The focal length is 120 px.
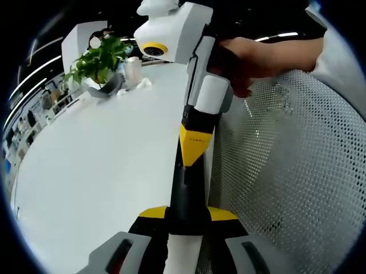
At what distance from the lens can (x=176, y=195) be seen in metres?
0.111

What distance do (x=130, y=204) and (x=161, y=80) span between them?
55.1 centimetres

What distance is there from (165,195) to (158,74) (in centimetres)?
71.3

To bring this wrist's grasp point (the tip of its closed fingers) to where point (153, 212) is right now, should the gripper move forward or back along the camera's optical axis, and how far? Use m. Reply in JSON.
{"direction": "back", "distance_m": 0.038}

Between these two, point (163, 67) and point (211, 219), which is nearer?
point (211, 219)

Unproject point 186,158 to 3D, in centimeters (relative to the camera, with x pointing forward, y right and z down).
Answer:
(11.8, -0.3, 1.1)

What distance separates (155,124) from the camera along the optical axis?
0.238 m

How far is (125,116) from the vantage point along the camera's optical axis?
0.880ft

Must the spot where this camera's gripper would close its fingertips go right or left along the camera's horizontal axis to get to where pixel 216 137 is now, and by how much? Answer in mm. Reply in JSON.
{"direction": "right", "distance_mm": 49}

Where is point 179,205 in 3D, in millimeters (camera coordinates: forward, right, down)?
(103, -9, 54)

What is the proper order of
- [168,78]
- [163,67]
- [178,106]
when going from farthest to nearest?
[163,67] → [168,78] → [178,106]

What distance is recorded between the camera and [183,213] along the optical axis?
3.83 inches

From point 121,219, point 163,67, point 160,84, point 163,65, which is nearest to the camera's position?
point 121,219

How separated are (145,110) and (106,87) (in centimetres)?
34.8

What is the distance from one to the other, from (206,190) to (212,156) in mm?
58

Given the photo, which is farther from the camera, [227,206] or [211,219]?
[227,206]

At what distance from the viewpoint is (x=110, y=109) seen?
0.314 meters

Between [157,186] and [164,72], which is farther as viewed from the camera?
[164,72]

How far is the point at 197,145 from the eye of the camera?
109 millimetres

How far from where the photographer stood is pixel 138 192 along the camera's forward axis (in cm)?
13.5

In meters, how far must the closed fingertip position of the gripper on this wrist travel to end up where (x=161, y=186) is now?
0.038

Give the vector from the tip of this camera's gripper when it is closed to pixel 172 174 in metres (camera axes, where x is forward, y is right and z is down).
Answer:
(0.031, -0.020, -0.014)

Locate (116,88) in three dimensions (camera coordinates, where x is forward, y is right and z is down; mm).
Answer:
(416, -319, -259)

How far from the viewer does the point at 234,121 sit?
19.6 centimetres

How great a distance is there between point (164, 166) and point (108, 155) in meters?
0.111

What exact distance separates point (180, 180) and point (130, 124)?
19.2 cm

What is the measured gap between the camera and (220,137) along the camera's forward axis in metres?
0.206
